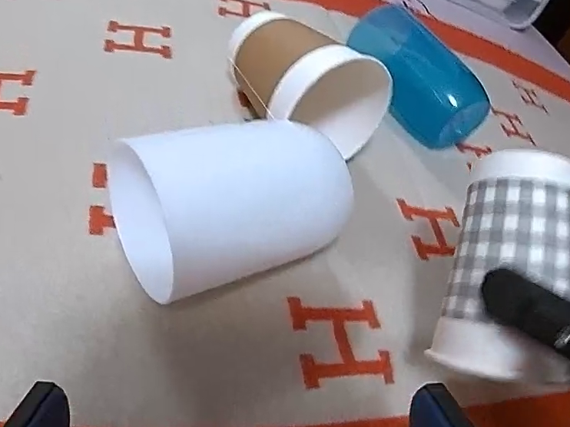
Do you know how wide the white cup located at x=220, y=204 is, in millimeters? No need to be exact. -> 60
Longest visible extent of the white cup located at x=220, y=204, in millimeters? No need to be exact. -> 102
